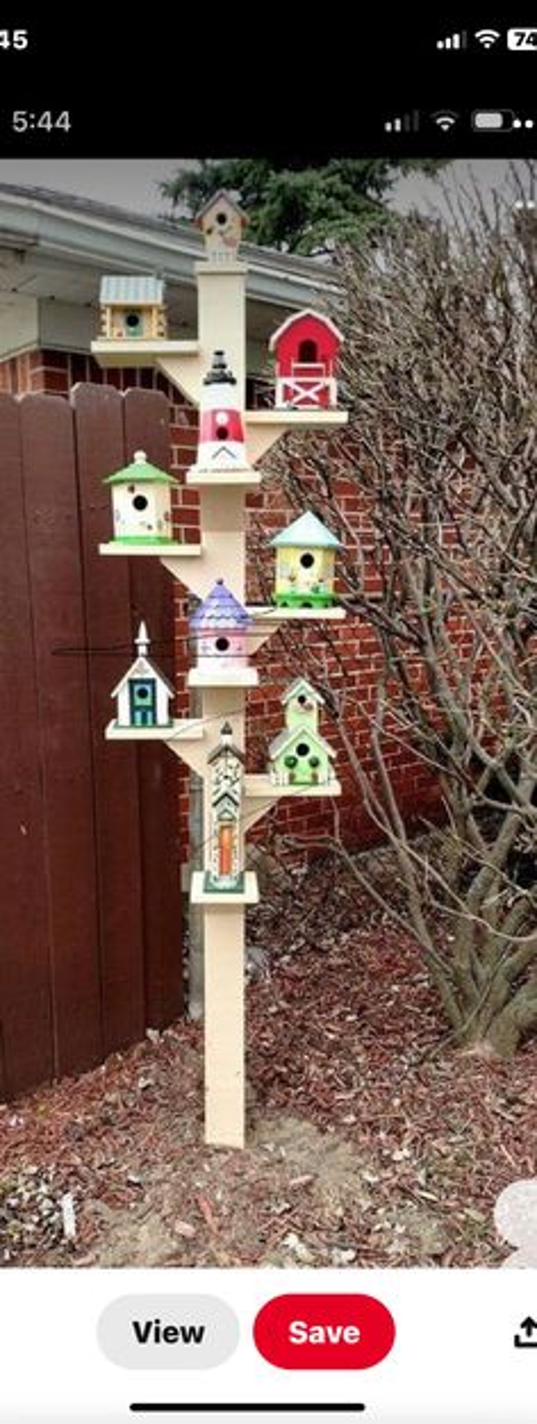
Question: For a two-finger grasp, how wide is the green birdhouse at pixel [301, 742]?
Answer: About 0.5 ft.

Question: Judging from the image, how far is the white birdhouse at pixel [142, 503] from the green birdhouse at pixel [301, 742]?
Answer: 2.3 ft or so.

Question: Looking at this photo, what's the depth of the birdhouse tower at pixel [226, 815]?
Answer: 9.4 ft.

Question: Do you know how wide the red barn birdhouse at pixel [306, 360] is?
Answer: About 0.5 ft across.

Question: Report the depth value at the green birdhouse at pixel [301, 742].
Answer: About 9.4 ft.

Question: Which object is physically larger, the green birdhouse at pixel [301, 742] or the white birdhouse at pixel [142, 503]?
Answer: It's the green birdhouse.

